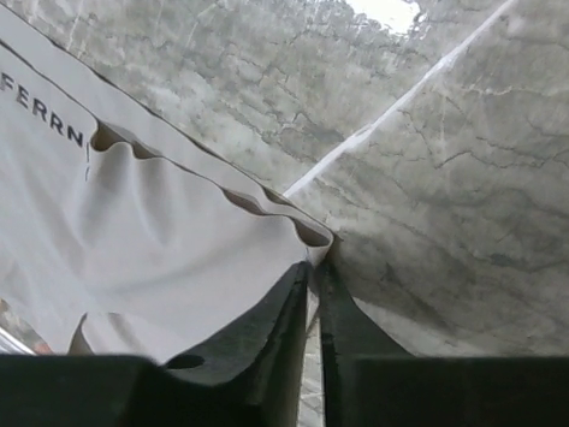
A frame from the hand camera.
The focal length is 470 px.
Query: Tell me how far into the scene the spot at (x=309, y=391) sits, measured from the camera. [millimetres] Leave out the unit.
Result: 199
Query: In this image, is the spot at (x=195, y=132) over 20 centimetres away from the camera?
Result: No.
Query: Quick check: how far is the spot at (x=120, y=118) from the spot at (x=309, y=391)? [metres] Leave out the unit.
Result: 0.130
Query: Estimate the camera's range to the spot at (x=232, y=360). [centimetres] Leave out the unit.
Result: 8.0
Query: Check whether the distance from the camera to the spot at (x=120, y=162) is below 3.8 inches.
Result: No.
